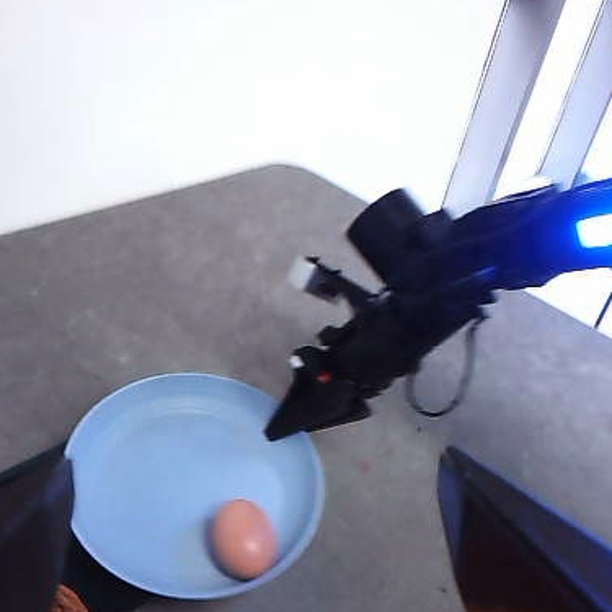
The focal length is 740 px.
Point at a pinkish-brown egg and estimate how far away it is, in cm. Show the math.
Pixel: (243, 545)
Edge pixels: (224, 504), (259, 574)
Size in the image = sqrt((259 - 224)**2 + (574 - 504)**2) = 78 px
True size ~ 6.1 cm
Distance = focal length * true size / size in the image = 740 * 6.1 / 78 = 57.9 cm
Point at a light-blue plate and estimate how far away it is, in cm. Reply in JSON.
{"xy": [168, 447], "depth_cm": 67.5}
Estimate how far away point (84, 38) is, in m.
0.869
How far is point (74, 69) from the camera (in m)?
0.882
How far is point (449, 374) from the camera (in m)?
0.856
